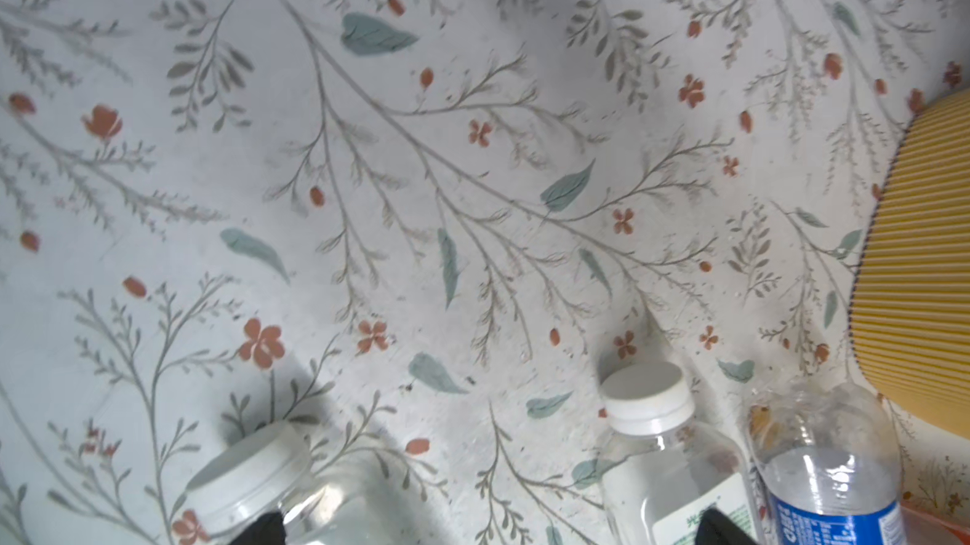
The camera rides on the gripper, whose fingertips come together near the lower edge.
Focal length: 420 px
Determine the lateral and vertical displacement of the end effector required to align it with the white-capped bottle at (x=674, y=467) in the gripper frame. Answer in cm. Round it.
Move the gripper 9 centimetres right and 6 centimetres down.
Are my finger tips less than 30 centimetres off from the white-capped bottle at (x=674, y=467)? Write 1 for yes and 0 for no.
1
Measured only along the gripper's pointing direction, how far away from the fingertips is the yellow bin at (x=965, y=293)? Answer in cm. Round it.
Estimated 13 centimetres.
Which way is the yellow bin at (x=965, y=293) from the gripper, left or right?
Going by the photo, right.
